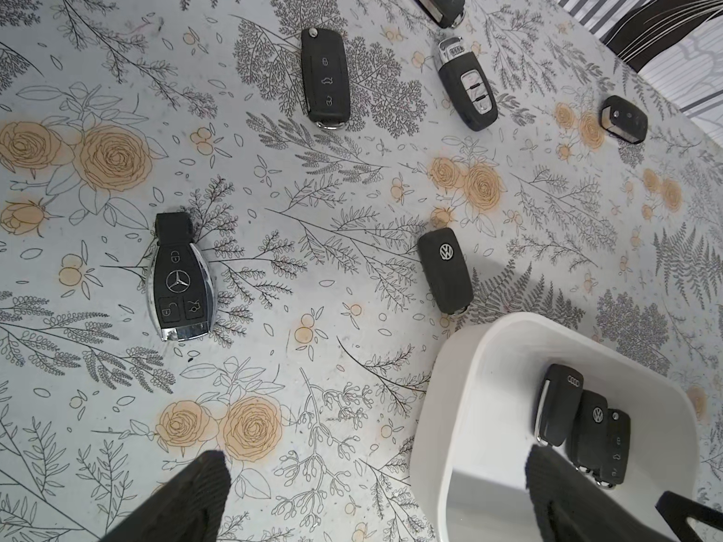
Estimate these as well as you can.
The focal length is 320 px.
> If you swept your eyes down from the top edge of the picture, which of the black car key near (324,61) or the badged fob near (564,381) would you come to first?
The black car key
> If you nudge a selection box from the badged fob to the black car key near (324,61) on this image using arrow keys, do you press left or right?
Left
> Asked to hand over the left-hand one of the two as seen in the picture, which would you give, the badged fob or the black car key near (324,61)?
The black car key
